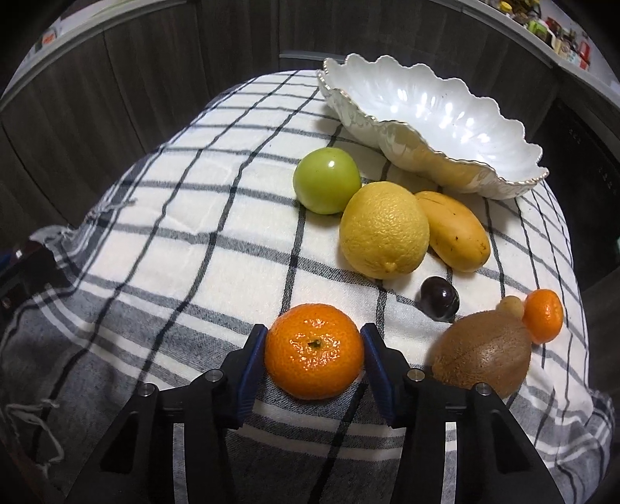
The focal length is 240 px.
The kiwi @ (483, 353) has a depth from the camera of 0.09 m.
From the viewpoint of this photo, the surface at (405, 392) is 0.07 m away.
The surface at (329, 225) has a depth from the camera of 0.17 m.
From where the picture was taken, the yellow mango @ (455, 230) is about 0.14 m away.
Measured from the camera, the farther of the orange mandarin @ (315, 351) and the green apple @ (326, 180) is the green apple.
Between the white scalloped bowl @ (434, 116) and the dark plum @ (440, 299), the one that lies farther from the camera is the white scalloped bowl.
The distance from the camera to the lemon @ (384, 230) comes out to 0.12 m.
